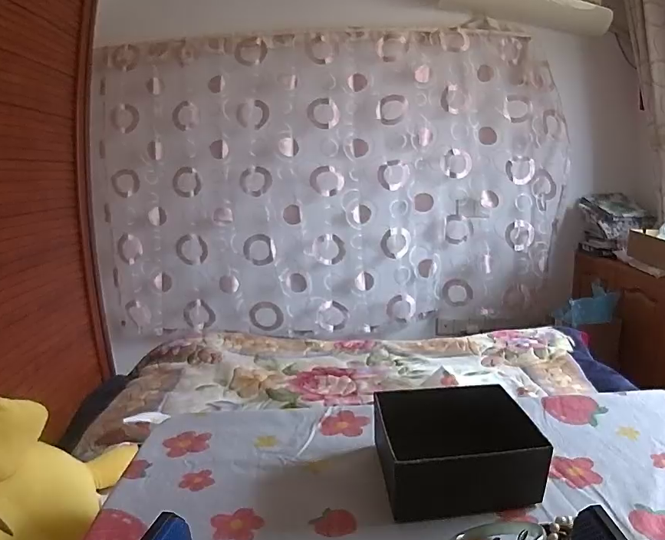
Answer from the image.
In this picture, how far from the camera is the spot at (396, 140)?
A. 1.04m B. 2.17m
B
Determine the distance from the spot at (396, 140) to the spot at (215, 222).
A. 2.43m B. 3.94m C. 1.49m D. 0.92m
D
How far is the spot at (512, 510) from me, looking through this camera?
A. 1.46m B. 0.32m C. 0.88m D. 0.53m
B
